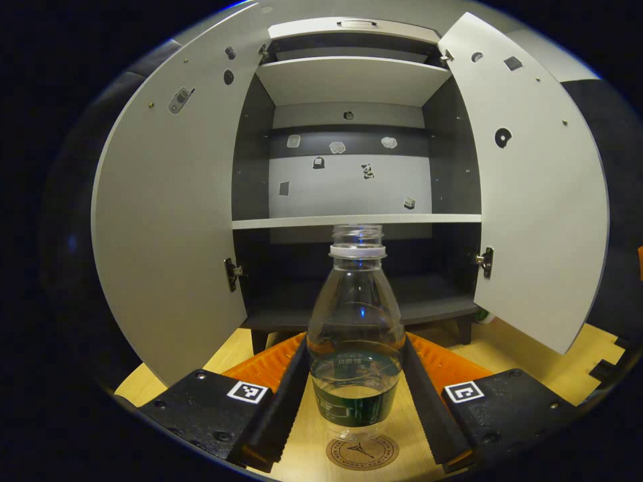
Query: Pixel (280,391) or pixel (336,317): which one is farther away from the camera? Return JSON.
Result: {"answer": "pixel (336,317)"}
Query: Pixel (363,254) or pixel (321,128): which one is farther away from the camera? Return JSON.
Result: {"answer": "pixel (321,128)"}
Query: Pixel (209,110) or pixel (456,253): which one is farther away from the camera? Return JSON.
Result: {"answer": "pixel (456,253)"}
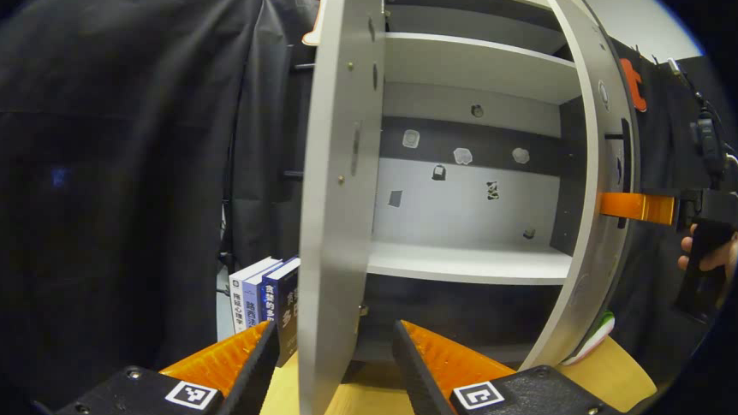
Query: Pixel (301,50) or the cabinet located at (476,262): which one is farther away from the camera? Return JSON.
Result: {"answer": "pixel (301,50)"}
Query: Pixel (542,236) or pixel (272,160): which one is farther away from the camera? Return JSON.
Result: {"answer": "pixel (272,160)"}
Query: Pixel (448,296) or pixel (347,274): which one is farther away from the camera? Return JSON.
Result: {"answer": "pixel (448,296)"}
